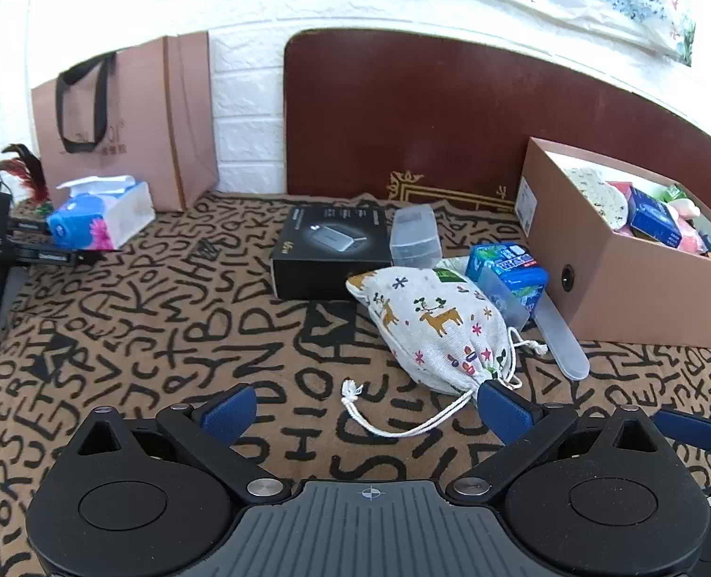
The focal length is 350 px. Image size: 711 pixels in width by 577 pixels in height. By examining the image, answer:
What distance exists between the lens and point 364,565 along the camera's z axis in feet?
0.132

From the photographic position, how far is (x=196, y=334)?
0.272 metres

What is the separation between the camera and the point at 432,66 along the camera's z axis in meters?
0.387

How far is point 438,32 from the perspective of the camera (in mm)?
370

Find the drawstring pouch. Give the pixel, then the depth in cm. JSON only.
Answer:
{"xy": [436, 330], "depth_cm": 21.0}

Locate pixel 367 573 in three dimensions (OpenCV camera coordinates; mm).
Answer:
(1, 41, 39)

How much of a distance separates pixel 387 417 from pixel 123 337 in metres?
0.235

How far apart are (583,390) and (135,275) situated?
0.447 metres

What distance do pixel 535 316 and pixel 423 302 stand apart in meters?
0.137

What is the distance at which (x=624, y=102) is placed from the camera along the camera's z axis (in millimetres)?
342

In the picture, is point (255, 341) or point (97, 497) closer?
point (97, 497)

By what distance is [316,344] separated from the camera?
0.876ft

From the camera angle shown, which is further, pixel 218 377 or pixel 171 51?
pixel 171 51

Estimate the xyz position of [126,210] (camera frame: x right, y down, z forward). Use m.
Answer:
(-0.296, -0.102, 0.375)

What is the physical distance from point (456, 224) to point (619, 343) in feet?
0.813

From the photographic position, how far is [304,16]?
0.375m

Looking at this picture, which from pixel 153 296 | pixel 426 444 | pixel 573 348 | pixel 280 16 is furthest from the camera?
pixel 280 16

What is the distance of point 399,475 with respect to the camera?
184 millimetres
